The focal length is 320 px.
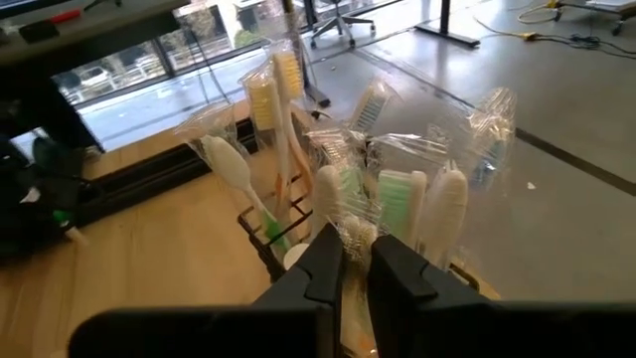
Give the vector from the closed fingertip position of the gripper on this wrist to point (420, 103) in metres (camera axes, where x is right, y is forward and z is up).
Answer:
(0.593, 1.893, 0.484)

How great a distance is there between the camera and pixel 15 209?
35.8 centimetres

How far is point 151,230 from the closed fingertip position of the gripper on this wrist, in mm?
333

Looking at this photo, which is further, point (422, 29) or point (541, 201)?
point (422, 29)

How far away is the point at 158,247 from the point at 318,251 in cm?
32.3

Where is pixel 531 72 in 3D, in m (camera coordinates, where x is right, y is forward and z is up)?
(1.326, 2.040, 0.682)

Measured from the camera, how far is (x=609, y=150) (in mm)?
1443

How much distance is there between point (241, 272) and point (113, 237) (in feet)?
0.587

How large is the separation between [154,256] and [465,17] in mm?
3277

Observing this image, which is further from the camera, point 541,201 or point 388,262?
point 541,201

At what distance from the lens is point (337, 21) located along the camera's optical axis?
309.0 cm

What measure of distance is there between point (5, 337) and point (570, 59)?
9.048 ft

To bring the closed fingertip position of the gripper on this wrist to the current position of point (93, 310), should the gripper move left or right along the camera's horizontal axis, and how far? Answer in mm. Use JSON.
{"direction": "left", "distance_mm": 229}

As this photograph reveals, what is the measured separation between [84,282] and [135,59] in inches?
124.22

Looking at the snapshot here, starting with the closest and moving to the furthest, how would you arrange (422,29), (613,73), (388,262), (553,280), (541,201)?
(388,262), (553,280), (541,201), (613,73), (422,29)

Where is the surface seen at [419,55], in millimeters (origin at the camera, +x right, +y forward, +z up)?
(749, 2506, 965)

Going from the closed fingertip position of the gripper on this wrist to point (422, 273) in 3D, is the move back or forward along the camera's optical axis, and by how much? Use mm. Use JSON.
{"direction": "back", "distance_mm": 40}

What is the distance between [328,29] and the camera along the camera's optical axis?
308.5cm

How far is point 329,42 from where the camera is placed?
298.2 cm

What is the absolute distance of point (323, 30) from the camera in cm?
305.7

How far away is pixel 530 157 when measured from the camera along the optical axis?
146.7 centimetres

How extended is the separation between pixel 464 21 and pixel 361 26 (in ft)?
3.081

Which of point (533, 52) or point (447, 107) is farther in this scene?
point (533, 52)

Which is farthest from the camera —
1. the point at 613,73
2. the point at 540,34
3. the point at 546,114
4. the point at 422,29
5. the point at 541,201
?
the point at 422,29

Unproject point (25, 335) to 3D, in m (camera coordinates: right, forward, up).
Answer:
(-0.275, 0.294, -0.145)

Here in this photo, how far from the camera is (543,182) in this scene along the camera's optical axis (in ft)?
4.420

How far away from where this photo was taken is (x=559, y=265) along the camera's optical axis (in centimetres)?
107.0
